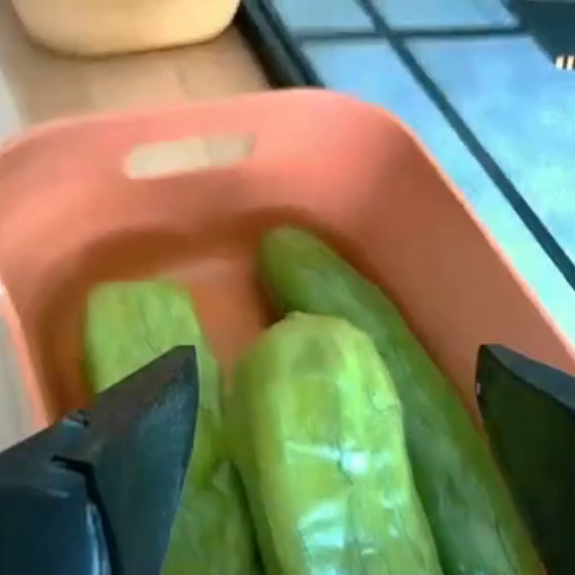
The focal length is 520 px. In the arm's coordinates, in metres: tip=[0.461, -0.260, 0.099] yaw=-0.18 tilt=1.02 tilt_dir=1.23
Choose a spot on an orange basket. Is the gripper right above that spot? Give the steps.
Orange basket: pixel (13, 208)
Where the gripper would land: (305, 417)
Error right in the picture ≈ -0.083 m
Error up in the picture ≈ 0.054 m
Picture right, in the arm's axes = (cos(yaw), sin(yaw)) = (cos(-0.18), sin(-0.18)) = (0.984, -0.179)
Picture up, in the arm's axes = (-sin(yaw), cos(yaw)) = (0.179, 0.984)
Move = error right × picture right + error up × picture up = -0.083 × (0.984, -0.179) + 0.054 × (0.179, 0.984) = (-0.072, 0.068) m
Target = tip + move = (0.461, -0.260) + (-0.072, 0.068) = (0.389, -0.192) m
Distance to move = √((-0.072)² + 0.068²) = 0.099 m
Lined up (within 0.02 m)? 0.099 ≥ 0.02, so no
